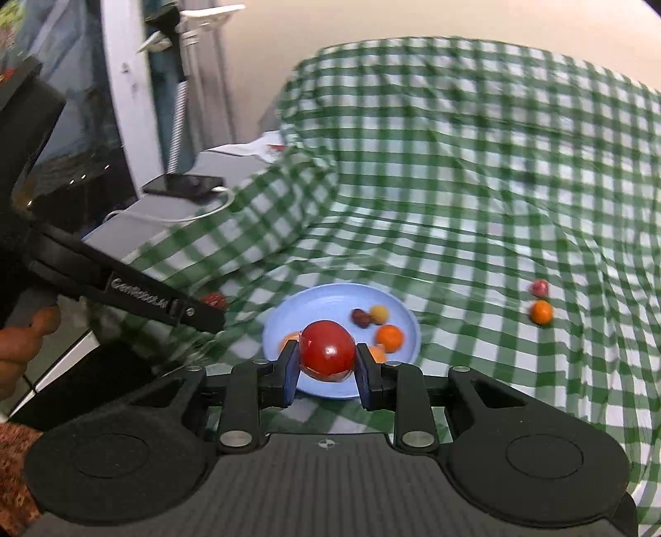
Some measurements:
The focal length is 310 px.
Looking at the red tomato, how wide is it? 2.3 cm
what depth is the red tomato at 12.7 cm
